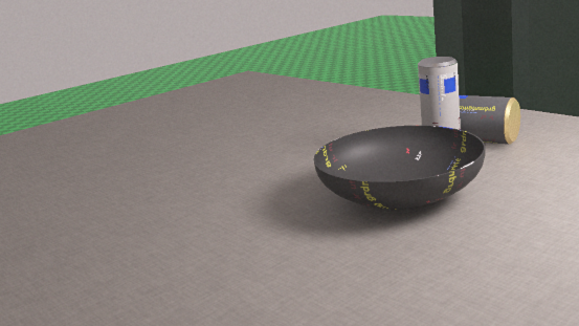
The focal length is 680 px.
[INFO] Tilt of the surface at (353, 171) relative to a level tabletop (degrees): 33
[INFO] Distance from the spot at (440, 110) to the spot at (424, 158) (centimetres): 7
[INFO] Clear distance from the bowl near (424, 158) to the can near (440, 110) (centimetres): 3
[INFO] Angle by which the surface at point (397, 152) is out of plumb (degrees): 48
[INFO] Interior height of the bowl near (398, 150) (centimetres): 6
